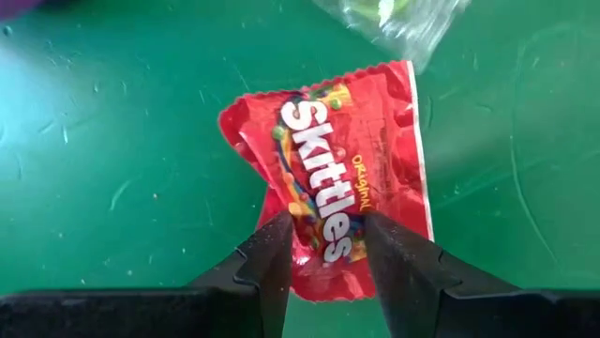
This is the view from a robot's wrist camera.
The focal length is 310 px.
left-right and up-down from the gripper's centerline to the red candy pack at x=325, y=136 ... 2mm to the left; 31mm up.
remaining stroke from the jaw tips to the red candy pack ... 5mm.
